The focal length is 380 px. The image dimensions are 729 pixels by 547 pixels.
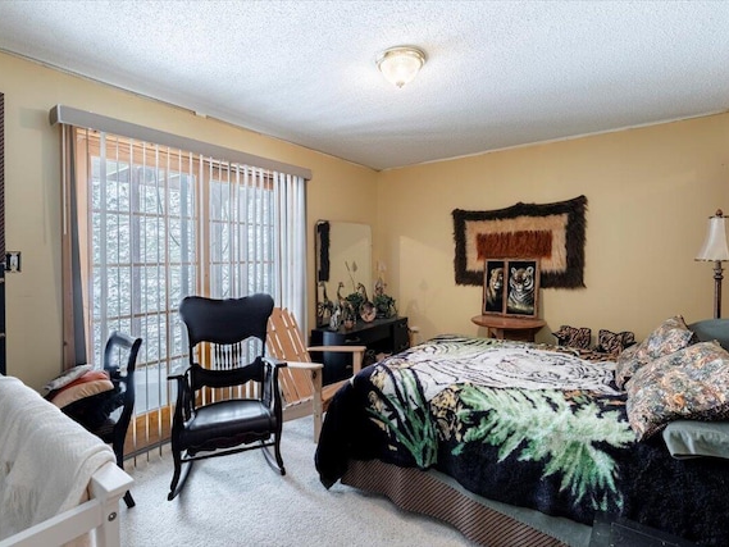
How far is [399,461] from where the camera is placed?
2042 millimetres

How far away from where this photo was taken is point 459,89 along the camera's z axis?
257 cm

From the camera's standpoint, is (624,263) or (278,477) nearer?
(278,477)

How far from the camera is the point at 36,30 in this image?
189cm

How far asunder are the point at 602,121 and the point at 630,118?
0.66 feet

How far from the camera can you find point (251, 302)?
9.15 feet

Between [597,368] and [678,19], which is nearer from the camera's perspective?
[678,19]

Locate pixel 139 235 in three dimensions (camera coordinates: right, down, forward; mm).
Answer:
(-1469, -250, 2496)

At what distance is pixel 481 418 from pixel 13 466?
169 centimetres

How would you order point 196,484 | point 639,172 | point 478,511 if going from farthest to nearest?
point 639,172 → point 196,484 → point 478,511

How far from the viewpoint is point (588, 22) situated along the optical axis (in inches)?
73.8

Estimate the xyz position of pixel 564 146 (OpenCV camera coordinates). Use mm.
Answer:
(1898, -1206, 3669)

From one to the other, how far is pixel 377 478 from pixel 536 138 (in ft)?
10.8

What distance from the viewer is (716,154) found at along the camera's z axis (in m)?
3.02

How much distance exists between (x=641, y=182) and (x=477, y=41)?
7.42 ft

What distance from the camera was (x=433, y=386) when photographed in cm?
207

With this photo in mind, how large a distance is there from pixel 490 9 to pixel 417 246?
9.86 feet

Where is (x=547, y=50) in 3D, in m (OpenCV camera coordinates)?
(1.00, -1.22, 2.12)

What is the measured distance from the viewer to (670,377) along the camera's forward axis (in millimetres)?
1620

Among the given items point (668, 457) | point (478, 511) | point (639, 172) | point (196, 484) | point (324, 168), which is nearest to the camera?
point (668, 457)

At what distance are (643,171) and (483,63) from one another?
204cm

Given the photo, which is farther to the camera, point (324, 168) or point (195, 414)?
point (324, 168)

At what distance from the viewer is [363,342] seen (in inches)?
149
